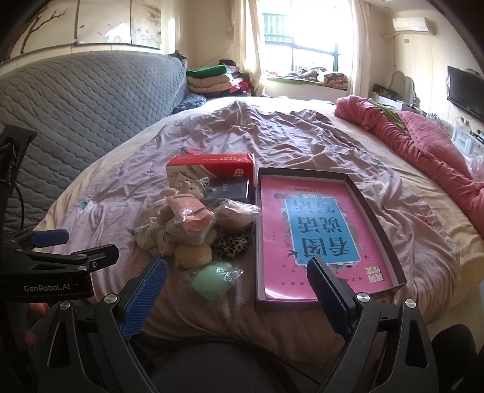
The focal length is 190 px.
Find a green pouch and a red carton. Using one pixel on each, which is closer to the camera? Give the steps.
Green pouch: pixel (213, 280), depth ≈ 20.8 cm
Red carton: pixel (208, 165), depth ≈ 34.4 cm
Comparison: 20.8 < 34.4
Answer: green pouch
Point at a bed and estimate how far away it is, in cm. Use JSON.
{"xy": [302, 136], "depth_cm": 67.3}
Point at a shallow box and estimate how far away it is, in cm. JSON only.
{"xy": [332, 222], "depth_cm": 31.3}
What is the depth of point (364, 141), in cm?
69.9
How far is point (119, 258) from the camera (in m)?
0.254
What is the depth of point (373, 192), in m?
0.353
